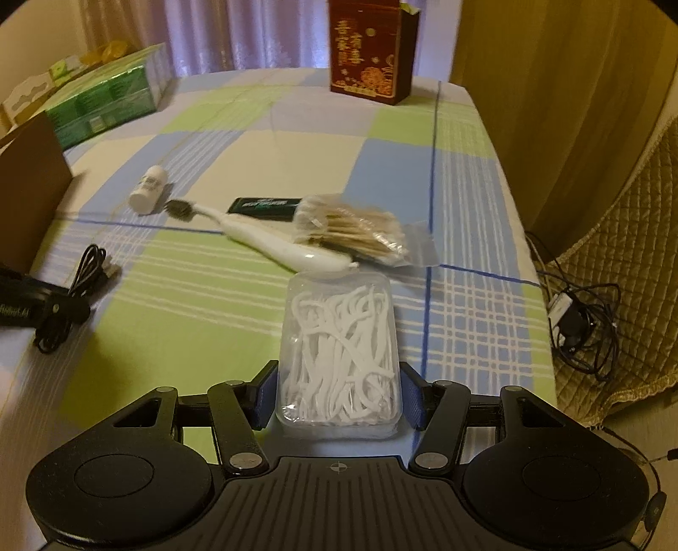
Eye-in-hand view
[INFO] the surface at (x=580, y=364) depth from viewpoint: 48.1cm
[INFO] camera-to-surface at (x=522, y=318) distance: 19.0cm
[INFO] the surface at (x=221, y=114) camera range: 36.7cm
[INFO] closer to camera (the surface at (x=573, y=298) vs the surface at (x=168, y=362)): the surface at (x=168, y=362)
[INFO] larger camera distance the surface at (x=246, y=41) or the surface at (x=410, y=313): the surface at (x=246, y=41)
